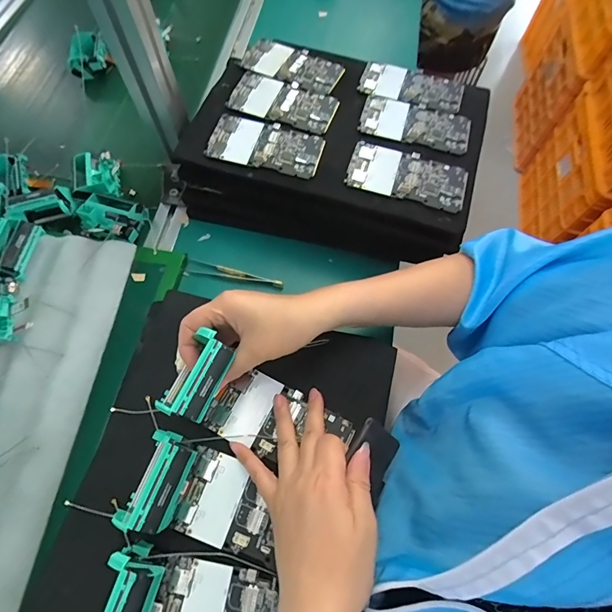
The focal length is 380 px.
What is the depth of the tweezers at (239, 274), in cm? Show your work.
Edge pixels: (185, 268), (283, 284)
Real size parallel to the image plane: about 13.0 cm
Size in pixels = sqrt((283 - 185)^2 + (284 - 268)^2) = 99 px
Depth = focal length * real size / size in pixels = 380 * 13.0 / 99 = 49.9 cm
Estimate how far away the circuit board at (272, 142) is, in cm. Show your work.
Edge pixels: (211, 134), (320, 159)
Real size parallel to the image plane: about 13.3 cm
Size in pixels = sqrt((320 - 211)^2 + (159 - 134)^2) = 112 px
Depth = focal length * real size / size in pixels = 380 * 13.3 / 112 = 45.1 cm
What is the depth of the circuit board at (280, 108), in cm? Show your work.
Edge pixels: (233, 89), (333, 119)
Real size parallel to the image plane: about 13.1 cm
Size in pixels = sqrt((333 - 233)^2 + (119 - 89)^2) = 104 px
Depth = focal length * real size / size in pixels = 380 * 13.1 / 104 = 47.9 cm
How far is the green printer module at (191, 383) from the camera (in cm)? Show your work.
Edge pixels: (216, 332), (168, 415)
Real size parallel to the image plane: about 7.3 cm
Size in pixels = sqrt((216 - 168)^2 + (415 - 332)^2) = 96 px
Depth = focal length * real size / size in pixels = 380 * 7.3 / 96 = 28.9 cm
